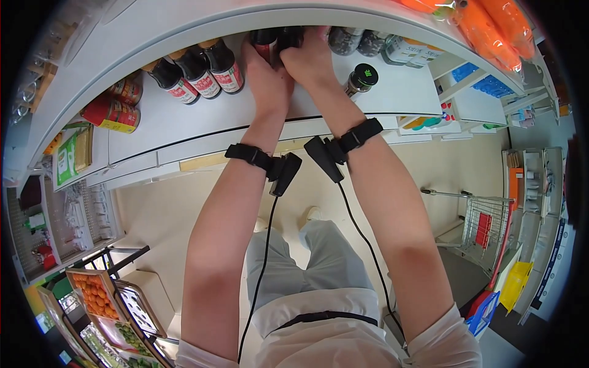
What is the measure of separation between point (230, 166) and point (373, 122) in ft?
0.689

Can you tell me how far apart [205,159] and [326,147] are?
66.8 centimetres

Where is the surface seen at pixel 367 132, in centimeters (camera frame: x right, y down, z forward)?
(9.7, -6.5, 22.6)

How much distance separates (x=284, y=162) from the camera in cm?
28.6

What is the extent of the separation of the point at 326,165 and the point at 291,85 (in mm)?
137

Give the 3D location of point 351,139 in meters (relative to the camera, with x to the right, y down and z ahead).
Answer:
(0.076, -0.056, 0.233)

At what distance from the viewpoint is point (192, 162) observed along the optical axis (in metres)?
0.746

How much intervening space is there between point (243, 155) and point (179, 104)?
215 mm

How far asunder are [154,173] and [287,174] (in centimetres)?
81.1

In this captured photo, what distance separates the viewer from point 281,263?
24.40 inches

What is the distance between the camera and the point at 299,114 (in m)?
0.331

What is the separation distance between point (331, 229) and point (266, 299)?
37.5 centimetres

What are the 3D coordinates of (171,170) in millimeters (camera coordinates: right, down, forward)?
(-548, -54, 727)

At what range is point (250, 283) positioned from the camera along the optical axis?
54.6 centimetres

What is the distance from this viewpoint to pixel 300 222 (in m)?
1.276

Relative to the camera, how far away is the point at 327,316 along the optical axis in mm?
374

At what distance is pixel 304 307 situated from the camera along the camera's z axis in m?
0.404

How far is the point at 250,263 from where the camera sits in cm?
64.3

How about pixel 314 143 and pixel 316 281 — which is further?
pixel 316 281
